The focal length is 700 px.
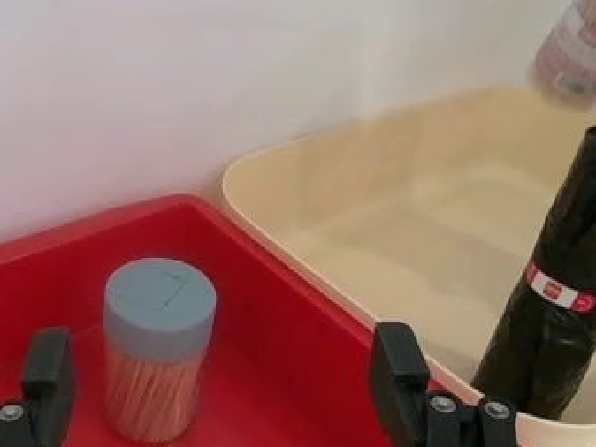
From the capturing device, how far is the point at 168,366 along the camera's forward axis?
1.010 ft

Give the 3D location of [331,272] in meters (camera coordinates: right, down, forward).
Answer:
(0.023, 0.036, 0.504)

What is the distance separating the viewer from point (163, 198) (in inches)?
16.04

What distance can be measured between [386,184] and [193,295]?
0.954 ft

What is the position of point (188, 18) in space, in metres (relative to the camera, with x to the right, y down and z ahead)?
(-0.057, -0.106, 0.366)

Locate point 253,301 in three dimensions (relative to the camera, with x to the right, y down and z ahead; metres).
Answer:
(-0.025, 0.044, 0.388)

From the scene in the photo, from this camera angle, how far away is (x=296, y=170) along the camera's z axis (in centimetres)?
48.7

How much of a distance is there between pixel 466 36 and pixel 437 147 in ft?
0.300

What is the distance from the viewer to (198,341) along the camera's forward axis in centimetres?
31.2

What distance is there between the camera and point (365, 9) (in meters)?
0.467

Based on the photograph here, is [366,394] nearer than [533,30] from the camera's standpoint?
Yes

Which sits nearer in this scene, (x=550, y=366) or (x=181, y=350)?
(x=181, y=350)

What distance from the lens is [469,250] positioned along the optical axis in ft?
1.900

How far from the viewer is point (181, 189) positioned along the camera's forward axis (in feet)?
1.384

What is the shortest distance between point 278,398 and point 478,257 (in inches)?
9.83

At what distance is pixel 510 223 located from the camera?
0.621m

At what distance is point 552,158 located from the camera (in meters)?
0.649

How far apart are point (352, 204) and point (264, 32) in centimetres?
18.2

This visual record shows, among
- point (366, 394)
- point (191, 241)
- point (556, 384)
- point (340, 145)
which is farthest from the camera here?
point (340, 145)

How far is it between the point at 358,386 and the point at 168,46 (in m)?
0.198

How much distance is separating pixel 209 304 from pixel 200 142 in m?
0.134

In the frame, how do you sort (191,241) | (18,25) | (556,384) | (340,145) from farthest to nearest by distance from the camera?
(340,145)
(191,241)
(556,384)
(18,25)

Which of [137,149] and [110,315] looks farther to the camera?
[137,149]
